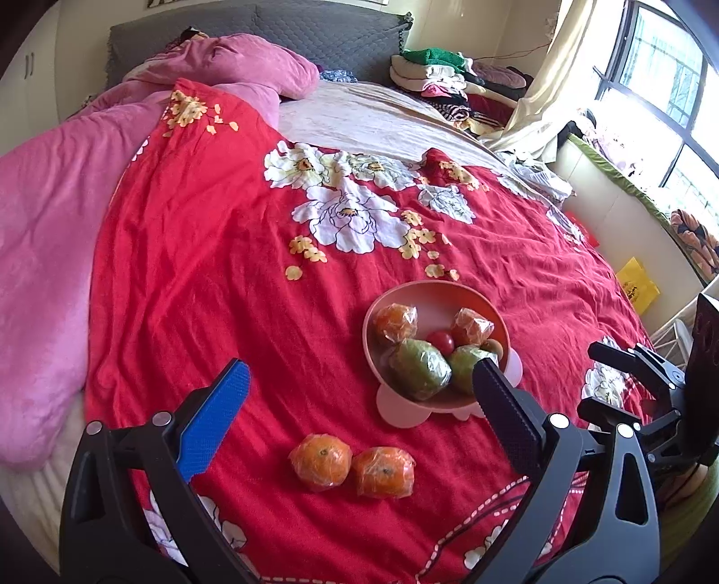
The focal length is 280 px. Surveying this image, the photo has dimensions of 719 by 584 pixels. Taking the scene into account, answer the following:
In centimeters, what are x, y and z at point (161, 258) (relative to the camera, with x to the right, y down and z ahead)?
(-19.1, -2.8, 21.7)

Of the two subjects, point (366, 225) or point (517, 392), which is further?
point (366, 225)

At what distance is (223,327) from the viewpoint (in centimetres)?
22.3

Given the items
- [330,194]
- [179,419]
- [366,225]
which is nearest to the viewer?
[179,419]

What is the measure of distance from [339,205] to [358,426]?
274mm

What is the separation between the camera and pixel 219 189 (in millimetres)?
286

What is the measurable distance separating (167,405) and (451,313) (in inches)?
11.01

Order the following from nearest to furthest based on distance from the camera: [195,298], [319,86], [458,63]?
1. [195,298]
2. [319,86]
3. [458,63]

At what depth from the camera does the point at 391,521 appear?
0.482 feet

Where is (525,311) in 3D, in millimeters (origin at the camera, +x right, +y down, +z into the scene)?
(209, 31, 303)

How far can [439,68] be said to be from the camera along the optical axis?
1.244m

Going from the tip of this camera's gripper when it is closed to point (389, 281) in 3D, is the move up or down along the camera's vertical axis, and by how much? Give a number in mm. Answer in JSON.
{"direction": "up", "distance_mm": 41}

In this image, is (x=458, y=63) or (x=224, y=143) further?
(x=458, y=63)

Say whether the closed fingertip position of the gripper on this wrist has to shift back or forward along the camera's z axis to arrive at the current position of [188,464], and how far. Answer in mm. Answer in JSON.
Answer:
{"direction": "back", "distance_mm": 74}

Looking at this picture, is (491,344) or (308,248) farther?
(308,248)

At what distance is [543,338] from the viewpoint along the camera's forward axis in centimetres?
27.5

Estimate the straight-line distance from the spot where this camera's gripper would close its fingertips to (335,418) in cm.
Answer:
9.4

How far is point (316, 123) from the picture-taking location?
654mm

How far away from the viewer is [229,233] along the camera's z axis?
0.296 metres

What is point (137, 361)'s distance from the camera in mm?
181

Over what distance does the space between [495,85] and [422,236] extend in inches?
71.06

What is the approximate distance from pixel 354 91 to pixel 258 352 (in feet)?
4.438

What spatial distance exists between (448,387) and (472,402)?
1.08 inches

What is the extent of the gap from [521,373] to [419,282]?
0.146 metres

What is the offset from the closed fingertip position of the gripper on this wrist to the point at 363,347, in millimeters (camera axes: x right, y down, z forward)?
(4, 16, 104)

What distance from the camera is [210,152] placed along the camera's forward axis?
0.857 ft

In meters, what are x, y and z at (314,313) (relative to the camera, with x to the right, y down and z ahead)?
(-0.040, 0.023, 0.245)
